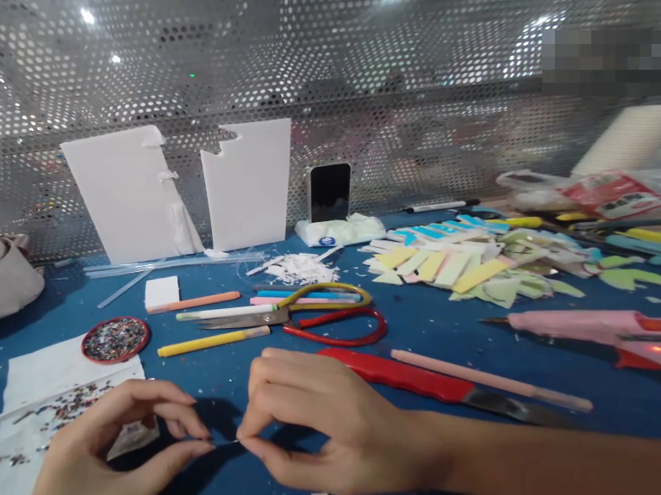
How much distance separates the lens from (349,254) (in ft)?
1.56

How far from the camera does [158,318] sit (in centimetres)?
27.7

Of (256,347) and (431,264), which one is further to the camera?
(431,264)

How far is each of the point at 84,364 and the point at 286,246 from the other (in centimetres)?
36.8

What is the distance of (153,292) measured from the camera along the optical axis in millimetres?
316

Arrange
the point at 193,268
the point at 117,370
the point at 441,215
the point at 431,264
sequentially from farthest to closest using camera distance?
the point at 441,215, the point at 431,264, the point at 193,268, the point at 117,370

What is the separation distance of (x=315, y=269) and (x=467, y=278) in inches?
6.50

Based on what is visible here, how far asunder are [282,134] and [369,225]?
247mm

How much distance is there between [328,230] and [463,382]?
0.979 ft

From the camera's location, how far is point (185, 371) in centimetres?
23.1

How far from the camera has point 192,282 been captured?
347 millimetres

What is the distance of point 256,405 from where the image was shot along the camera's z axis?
14.8cm

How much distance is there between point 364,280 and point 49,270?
0.51m

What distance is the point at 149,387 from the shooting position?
142 mm

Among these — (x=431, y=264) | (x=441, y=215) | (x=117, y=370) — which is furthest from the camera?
(x=441, y=215)

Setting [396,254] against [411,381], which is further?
[396,254]

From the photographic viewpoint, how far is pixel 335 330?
32.1cm

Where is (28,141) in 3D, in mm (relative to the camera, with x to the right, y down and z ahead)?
(-384, -196, 235)

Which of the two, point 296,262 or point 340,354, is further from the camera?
point 296,262

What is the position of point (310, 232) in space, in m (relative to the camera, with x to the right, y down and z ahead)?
(-0.033, -0.033, 0.485)

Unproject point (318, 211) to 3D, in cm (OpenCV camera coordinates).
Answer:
(-3.2, -12.3, 73.8)

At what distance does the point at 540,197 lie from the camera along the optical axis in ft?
2.13

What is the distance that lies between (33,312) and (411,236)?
57.2 centimetres
